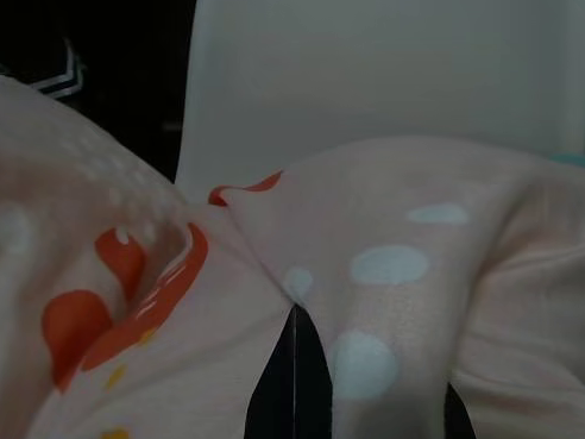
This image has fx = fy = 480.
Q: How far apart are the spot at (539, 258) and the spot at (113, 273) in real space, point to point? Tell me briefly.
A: About 7.4 inches.
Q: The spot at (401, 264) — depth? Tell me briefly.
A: 3.6 inches, roughly.
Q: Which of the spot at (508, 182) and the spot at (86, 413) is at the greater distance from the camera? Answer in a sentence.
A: It would be the spot at (86, 413).
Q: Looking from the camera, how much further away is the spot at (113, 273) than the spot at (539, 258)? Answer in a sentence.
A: Depth difference is 4.8 inches.
